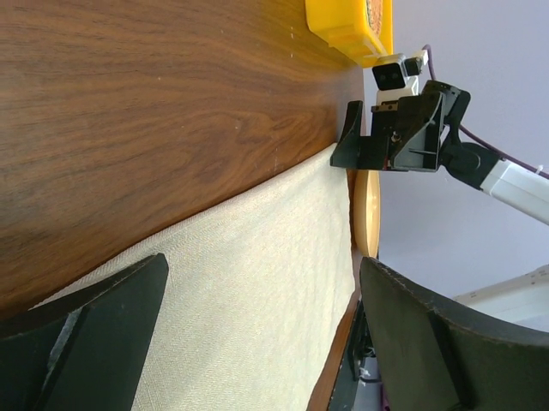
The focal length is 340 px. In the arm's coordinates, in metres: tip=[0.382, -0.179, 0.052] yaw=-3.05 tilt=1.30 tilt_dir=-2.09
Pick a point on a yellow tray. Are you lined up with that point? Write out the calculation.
Yellow tray: at (338, 21)
Going straight down, the gripper lands at: (182, 259)
Error right in the image ~ 0.184 m
Error up in the image ~ 0.224 m
Image right, in the arm's axes = (cos(yaw), sin(yaw)) = (cos(-3.05), sin(-3.05)) = (-0.996, -0.091)
Image up, in the arm's axes = (-sin(yaw), cos(yaw)) = (0.091, -0.996)
Move = error right * image right + error up * image up = 0.184 * (-0.996, -0.091) + 0.224 * (0.091, -0.996) = (-0.163, -0.240) m
Goal = tip + move = (0.382, -0.179) + (-0.163, -0.240) = (0.219, -0.419) m
Length of the move = sqrt((-0.163)**2 + (-0.240)**2) = 0.290 m
Lined up (within 0.02 m)? 0.290 >= 0.02, so no
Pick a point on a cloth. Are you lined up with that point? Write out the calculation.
Cloth: at (260, 287)
Going straight down, the gripper lands at: (182, 259)
Error right in the image ~ 0.089 m
Error up in the image ~ -0.028 m
Image right, in the arm's axes = (cos(yaw), sin(yaw)) = (cos(-3.05), sin(-3.05)) = (-0.996, -0.091)
Image up, in the arm's axes = (-sin(yaw), cos(yaw)) = (0.091, -0.996)
Move = error right * image right + error up * image up = 0.089 * (-0.996, -0.091) + (-0.028) * (0.091, -0.996) = (-0.091, 0.020) m
Goal = tip + move = (0.382, -0.179) + (-0.091, 0.020) = (0.291, -0.159) m
Length of the move = sqrt((-0.091)**2 + 0.020**2) = 0.093 m
Lined up (within 0.02 m)? 0.093 >= 0.02, so no
